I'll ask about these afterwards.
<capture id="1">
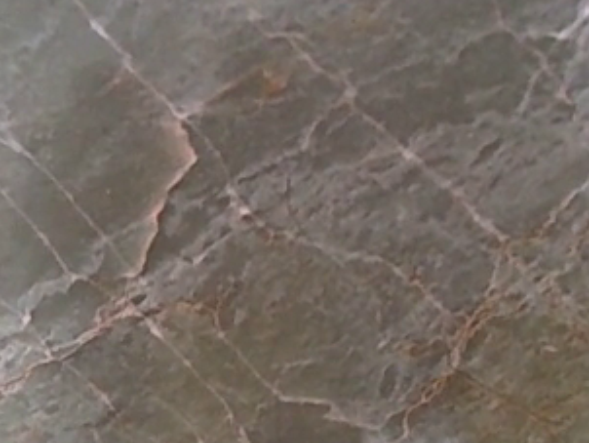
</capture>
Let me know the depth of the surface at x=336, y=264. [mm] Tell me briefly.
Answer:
I'd estimate 83 millimetres.
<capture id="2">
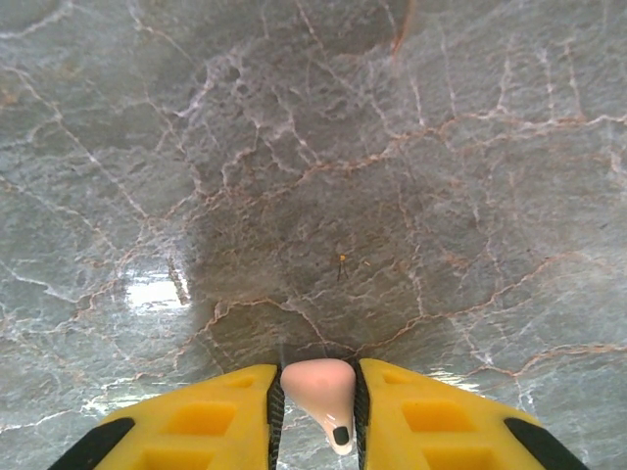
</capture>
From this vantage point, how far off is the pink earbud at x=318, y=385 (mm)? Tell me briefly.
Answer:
Estimated at 86 millimetres.
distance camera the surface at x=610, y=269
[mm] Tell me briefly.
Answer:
Looks like 81 millimetres.
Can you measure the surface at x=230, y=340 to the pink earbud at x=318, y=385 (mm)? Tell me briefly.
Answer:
Best guess: 22 millimetres.
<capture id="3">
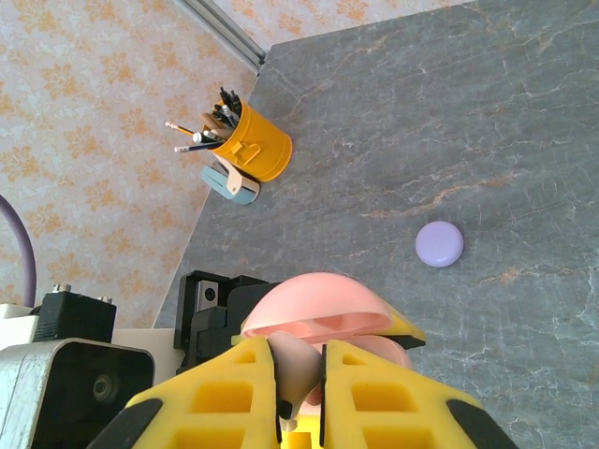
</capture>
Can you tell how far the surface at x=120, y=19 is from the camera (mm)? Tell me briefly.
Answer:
The depth is 619 millimetres.
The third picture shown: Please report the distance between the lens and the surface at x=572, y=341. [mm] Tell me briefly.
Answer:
Depth: 301 millimetres.
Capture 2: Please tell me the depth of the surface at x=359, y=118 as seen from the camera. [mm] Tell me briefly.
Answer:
About 67 millimetres from the camera.
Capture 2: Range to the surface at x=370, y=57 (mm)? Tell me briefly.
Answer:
Depth: 63 millimetres.
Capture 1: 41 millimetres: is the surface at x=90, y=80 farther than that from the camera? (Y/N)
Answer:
Y
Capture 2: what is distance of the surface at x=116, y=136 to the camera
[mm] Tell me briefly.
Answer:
Looks like 67 millimetres.
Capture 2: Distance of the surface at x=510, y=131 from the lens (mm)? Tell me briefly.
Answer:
68 millimetres, roughly.
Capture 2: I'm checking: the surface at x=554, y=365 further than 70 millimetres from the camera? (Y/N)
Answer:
Y
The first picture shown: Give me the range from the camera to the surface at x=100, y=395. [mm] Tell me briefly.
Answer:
The surface at x=100, y=395 sits about 94 millimetres away.
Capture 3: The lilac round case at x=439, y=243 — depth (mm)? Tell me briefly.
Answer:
It's 378 millimetres away.
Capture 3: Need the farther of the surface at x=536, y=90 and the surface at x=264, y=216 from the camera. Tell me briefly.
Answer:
The surface at x=264, y=216 sits farther back.
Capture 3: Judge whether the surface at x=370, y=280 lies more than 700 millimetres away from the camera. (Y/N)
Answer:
N
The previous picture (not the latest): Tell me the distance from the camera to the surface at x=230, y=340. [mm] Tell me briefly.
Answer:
About 87 millimetres.
